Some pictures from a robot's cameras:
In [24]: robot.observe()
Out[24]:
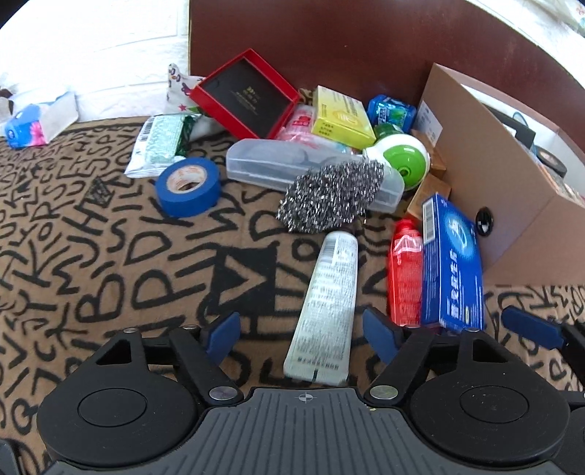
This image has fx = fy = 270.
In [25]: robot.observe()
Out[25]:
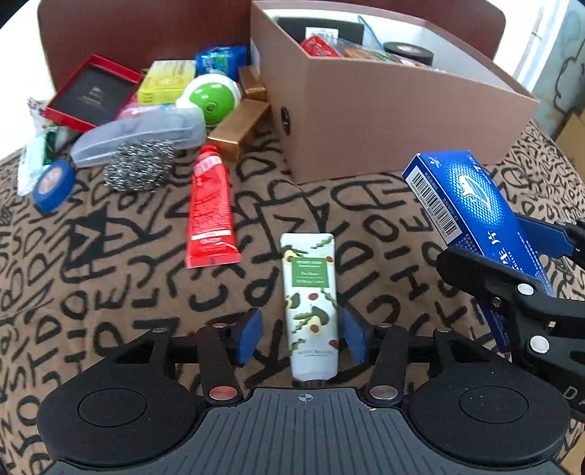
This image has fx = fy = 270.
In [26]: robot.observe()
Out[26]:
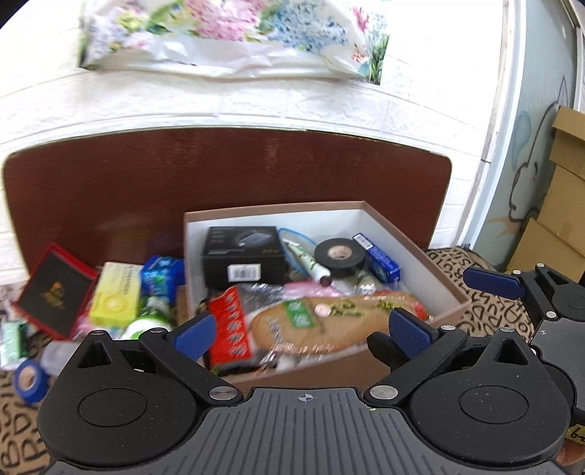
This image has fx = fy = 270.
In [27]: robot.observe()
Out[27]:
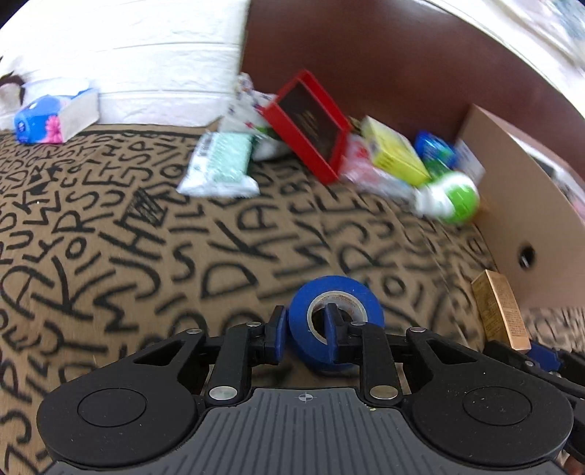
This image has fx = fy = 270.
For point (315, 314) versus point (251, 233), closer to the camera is point (315, 314).
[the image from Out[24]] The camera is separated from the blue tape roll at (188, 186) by 21.1 cm.
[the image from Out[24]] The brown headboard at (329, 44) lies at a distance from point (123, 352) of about 38.0 cm.
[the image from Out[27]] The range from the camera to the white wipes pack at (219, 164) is 22.0 cm.
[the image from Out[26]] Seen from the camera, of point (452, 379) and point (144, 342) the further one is point (144, 342).
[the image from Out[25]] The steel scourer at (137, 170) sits 18.6 cm from the camera.
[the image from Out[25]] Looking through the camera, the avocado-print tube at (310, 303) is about 16.2 cm away.
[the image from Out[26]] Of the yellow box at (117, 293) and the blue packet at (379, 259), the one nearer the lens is the yellow box.
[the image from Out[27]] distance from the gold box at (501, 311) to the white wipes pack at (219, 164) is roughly 26.7 cm
